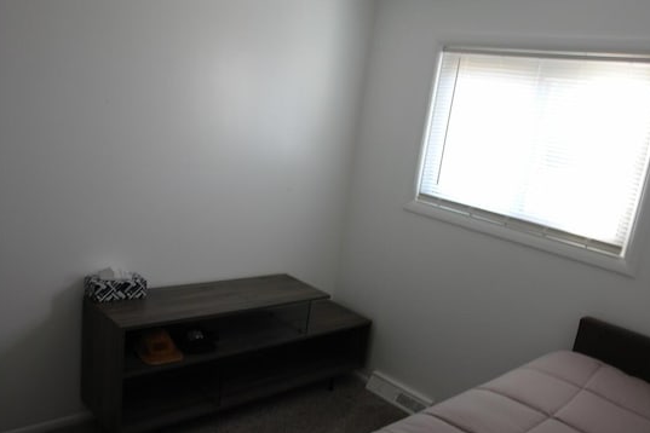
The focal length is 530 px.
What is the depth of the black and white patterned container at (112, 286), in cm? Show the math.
Endpoints: (84, 289), (148, 287)
Actual size: about 27.6 cm
Size in pixels = sqrt((148 - 84)^2 + (289 - 287)^2) = 64 px
Depth = focal length * actual size / size in pixels = 530 * 27.6 / 64 = 228.6 cm
